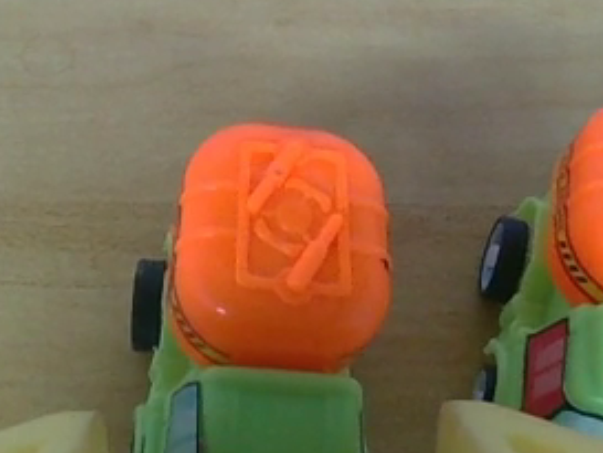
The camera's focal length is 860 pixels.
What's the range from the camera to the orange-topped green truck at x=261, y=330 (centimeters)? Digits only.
9.5
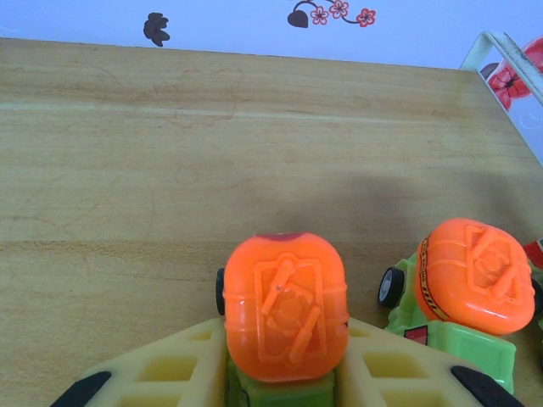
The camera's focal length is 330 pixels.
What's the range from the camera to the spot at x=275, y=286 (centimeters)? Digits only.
6.2
